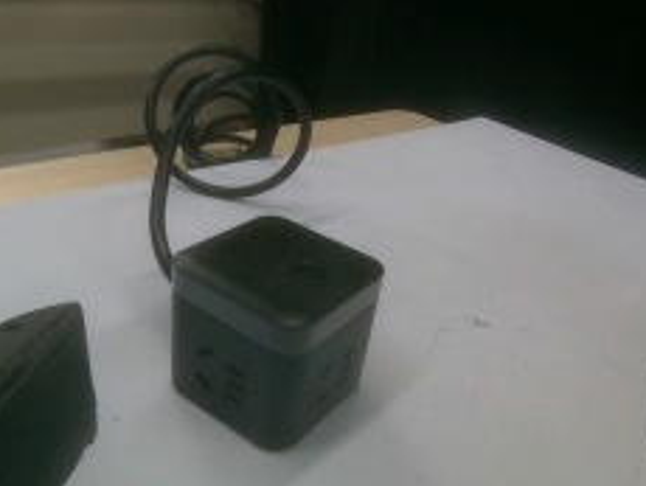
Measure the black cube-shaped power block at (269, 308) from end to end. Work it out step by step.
Real span ≈ 8.2 cm
Opposite edges: (243, 435), (288, 223)
Span in pixels = √((288 − 243)² + (435 − 223)²) = 217 px
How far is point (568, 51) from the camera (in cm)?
82.8
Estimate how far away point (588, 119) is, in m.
0.815
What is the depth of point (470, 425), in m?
0.243
